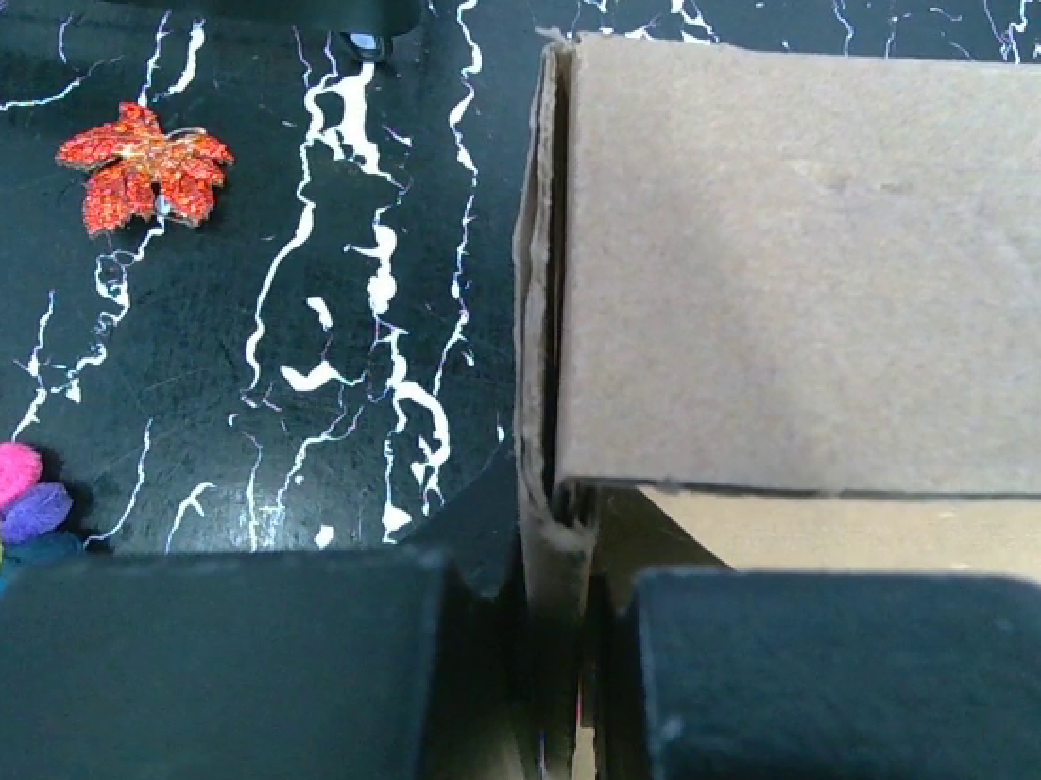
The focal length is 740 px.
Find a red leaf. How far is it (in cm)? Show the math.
Location: (148, 167)
Edges: (85, 171), (233, 157)
Size in pixels = sqrt((233 - 85)^2 + (171 - 157)^2) = 149 px
True size: about 4.3 cm
Distance from the camera = focal length * true size / size in pixels = 740 * 4.3 / 149 = 21.4 cm
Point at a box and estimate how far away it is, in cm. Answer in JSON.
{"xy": [837, 265], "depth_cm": 8.3}
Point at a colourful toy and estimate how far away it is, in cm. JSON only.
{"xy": [6, 491], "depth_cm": 19.5}
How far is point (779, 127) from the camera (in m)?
0.094
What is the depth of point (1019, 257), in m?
0.086
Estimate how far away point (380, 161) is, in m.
0.238
